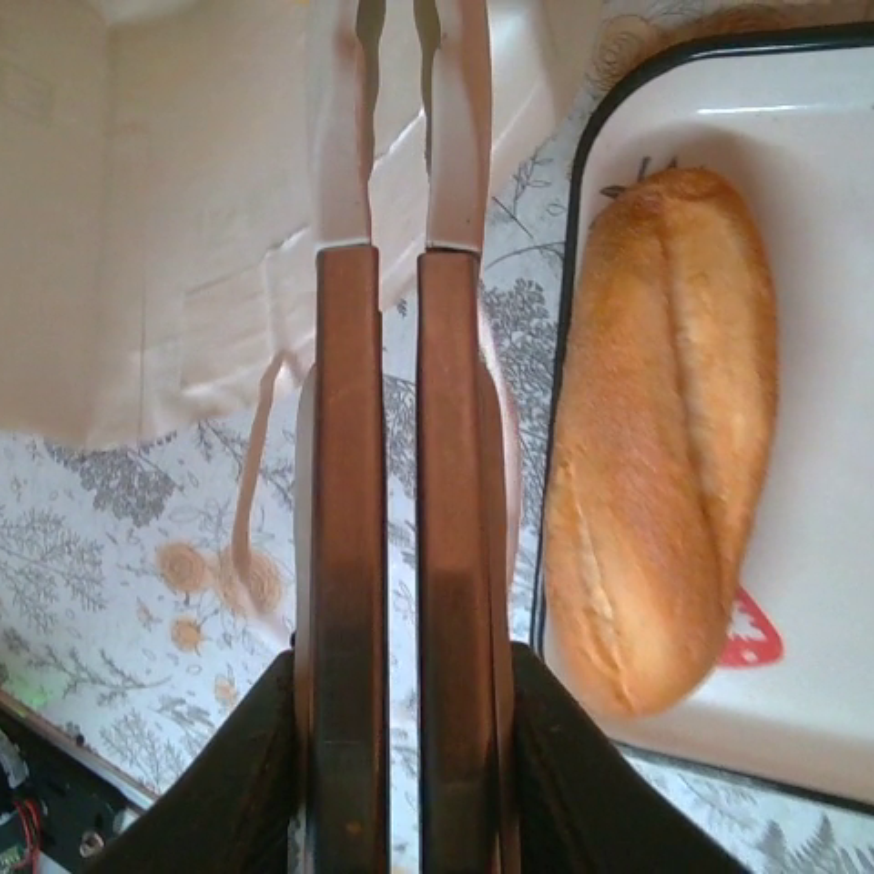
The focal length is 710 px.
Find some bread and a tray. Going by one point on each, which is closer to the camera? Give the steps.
Bread: pixel (667, 401), depth ≈ 21.9 cm
Tray: pixel (833, 700), depth ≈ 26.5 cm
Comparison: 21.9 < 26.5
Answer: bread
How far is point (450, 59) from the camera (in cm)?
8.7
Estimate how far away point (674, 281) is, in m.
0.221
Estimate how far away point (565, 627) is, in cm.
25.1
